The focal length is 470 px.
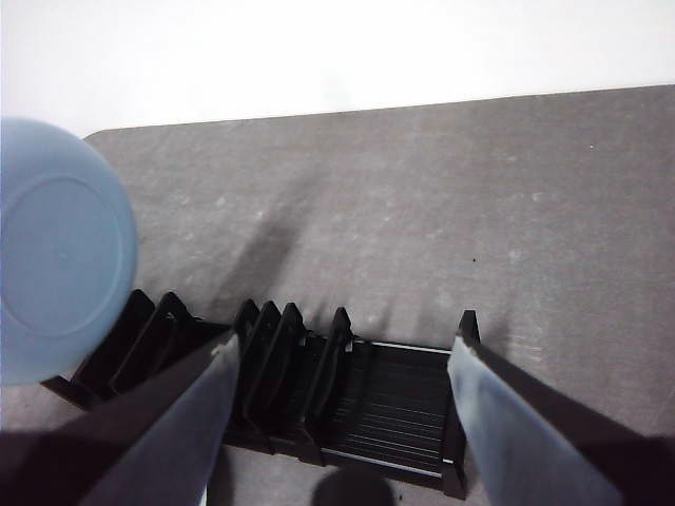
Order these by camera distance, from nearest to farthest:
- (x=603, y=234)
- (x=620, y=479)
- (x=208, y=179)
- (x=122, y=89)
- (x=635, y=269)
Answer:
(x=620, y=479), (x=635, y=269), (x=603, y=234), (x=208, y=179), (x=122, y=89)

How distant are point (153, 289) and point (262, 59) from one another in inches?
15.08

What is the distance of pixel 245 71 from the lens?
756 mm

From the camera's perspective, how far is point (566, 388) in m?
0.386

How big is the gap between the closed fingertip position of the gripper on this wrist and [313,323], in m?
0.373

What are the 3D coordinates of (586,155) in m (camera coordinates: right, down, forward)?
(0.274, -0.109, 0.543)

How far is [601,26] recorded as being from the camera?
560 mm

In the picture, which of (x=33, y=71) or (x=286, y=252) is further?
(x=33, y=71)

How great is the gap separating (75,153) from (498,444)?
1.217 feet

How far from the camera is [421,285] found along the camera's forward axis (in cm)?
49.4

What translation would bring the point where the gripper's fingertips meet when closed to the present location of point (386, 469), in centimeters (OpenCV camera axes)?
(3.2, 14.5, 23.9)

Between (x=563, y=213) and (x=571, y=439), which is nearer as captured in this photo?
(x=571, y=439)

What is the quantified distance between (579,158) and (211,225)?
47.1cm

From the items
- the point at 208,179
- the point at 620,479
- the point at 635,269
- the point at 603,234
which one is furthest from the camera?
the point at 208,179

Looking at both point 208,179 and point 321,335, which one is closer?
point 321,335

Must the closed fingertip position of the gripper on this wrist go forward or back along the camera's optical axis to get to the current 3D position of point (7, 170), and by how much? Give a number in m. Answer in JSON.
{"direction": "forward", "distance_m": 0.174}

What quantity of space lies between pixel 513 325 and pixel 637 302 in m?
0.106

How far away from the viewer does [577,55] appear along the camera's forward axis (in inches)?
23.29

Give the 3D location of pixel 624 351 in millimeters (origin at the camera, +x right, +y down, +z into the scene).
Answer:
(229, 82, 392)

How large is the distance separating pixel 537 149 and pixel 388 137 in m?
0.200

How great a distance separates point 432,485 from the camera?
36.3 centimetres

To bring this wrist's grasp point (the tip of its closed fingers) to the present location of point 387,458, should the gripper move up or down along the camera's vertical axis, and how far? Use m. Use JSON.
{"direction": "down", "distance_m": 0.137}

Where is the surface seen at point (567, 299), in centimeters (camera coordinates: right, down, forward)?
(20.2, 4.4, 43.6)

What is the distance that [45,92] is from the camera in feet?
3.026

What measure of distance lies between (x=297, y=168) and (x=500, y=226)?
30.9 cm

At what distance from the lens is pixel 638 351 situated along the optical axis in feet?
1.274

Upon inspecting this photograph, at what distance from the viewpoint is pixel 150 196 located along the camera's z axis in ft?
2.446
